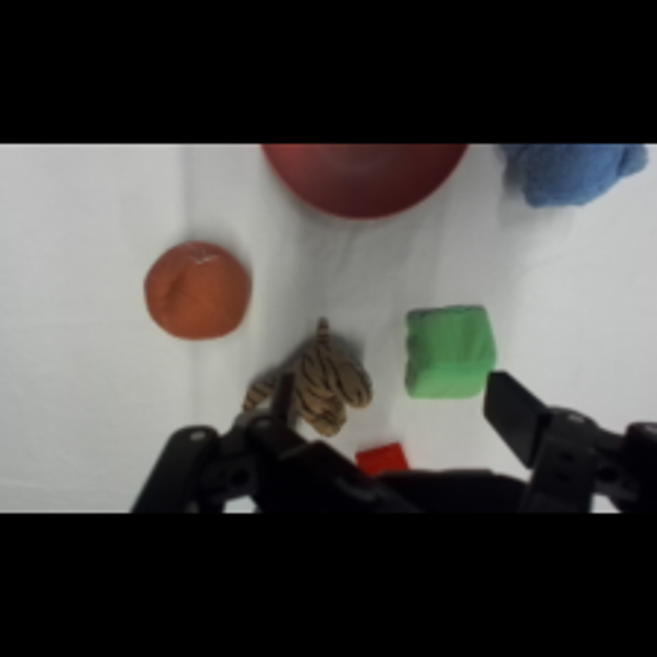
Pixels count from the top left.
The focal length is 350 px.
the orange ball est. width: 9 cm.
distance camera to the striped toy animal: 35 cm.
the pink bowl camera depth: 34 cm.
